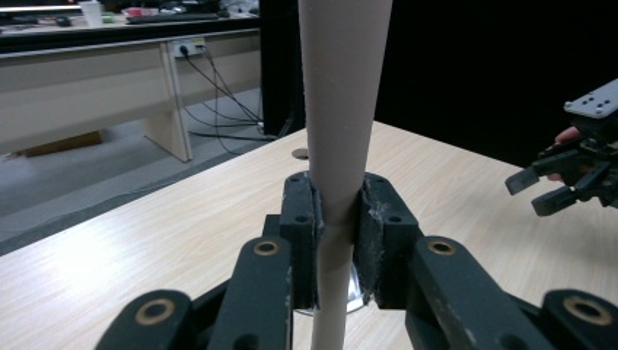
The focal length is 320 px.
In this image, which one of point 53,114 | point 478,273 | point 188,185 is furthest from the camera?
point 53,114

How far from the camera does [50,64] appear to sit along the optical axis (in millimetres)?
1194

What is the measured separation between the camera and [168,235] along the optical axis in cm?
42.3

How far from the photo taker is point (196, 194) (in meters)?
0.505

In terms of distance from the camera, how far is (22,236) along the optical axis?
4.116 ft

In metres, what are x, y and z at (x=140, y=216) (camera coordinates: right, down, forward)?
(-0.243, 0.060, 0.454)

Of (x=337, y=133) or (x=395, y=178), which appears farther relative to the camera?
(x=395, y=178)

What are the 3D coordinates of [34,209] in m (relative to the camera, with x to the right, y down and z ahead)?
(-1.227, 0.152, 1.400)

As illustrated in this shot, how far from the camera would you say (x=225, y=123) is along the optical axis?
217.5 cm

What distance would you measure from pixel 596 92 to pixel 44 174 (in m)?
2.123

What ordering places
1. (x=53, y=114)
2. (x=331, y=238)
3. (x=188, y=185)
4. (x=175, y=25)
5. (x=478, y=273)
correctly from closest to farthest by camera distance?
(x=478, y=273)
(x=331, y=238)
(x=188, y=185)
(x=175, y=25)
(x=53, y=114)

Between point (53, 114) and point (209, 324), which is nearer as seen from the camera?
point (209, 324)

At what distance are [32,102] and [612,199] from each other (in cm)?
166.7

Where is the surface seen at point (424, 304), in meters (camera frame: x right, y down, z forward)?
(0.026, 0.029, 0.070)

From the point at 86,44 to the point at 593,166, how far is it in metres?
1.183

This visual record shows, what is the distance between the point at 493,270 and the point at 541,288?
52mm

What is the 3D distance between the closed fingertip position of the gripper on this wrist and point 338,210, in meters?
0.018

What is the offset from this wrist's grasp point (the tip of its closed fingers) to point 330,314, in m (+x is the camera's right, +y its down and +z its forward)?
(0.000, 0.054, 0.025)

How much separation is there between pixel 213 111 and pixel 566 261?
2180mm

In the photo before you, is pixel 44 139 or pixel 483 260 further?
pixel 44 139

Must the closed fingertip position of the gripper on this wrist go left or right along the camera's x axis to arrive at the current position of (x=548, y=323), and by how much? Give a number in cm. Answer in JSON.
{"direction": "right", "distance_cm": 3.3}

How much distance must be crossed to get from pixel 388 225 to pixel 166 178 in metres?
1.722

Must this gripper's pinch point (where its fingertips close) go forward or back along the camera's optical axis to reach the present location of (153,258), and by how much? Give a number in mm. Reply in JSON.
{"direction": "forward", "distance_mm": 274}

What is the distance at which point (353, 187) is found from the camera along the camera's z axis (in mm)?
92

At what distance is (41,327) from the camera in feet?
1.010

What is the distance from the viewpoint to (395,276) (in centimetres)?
8.1

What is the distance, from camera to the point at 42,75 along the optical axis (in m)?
1.191
